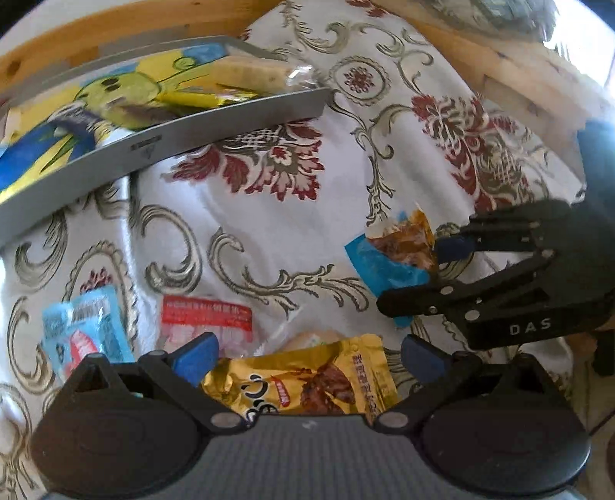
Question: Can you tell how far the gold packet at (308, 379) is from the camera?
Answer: Approx. 13.8 cm

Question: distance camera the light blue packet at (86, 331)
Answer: Approx. 12.4 cm

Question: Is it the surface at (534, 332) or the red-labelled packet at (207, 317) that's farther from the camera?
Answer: The red-labelled packet at (207, 317)

